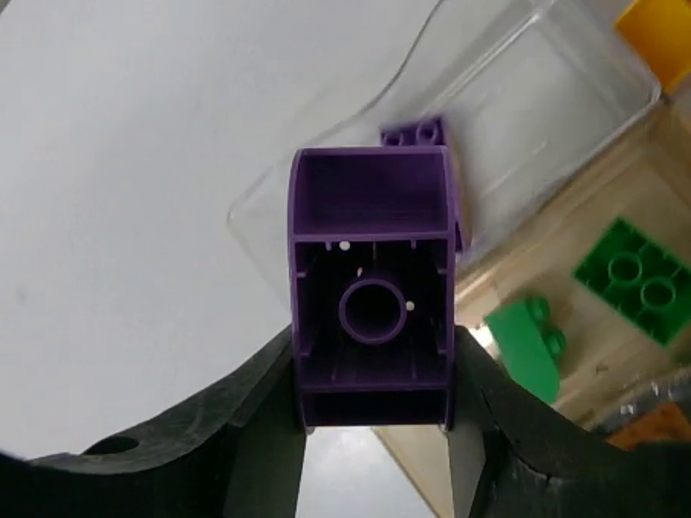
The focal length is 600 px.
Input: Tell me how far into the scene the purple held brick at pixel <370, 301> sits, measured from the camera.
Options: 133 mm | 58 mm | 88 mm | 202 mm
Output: 133 mm
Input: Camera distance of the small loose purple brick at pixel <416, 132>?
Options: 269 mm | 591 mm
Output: 269 mm
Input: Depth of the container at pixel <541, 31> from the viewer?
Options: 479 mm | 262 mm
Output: 262 mm
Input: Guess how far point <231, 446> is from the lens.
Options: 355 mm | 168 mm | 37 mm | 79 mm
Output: 79 mm
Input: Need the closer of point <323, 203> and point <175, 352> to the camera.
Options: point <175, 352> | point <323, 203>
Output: point <323, 203>
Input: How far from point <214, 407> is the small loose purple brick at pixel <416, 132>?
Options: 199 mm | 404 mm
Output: 199 mm
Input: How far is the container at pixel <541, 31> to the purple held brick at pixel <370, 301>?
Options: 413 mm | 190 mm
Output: 190 mm
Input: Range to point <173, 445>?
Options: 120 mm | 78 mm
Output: 78 mm
